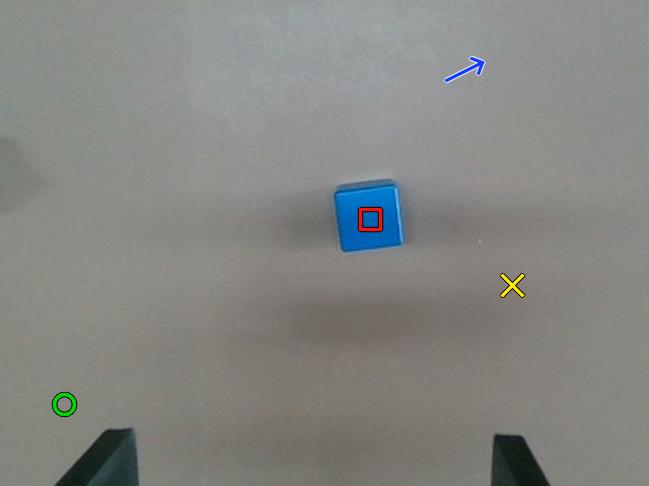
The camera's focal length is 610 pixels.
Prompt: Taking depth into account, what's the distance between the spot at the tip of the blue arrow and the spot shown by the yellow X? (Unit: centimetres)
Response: 19.6 cm

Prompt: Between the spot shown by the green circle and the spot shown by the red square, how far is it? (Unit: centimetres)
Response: 34.3 cm

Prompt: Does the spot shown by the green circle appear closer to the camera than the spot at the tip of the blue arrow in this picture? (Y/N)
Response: N

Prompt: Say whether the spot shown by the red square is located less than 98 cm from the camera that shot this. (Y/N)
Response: Y

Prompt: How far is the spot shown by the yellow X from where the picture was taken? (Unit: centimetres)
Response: 53.2 cm

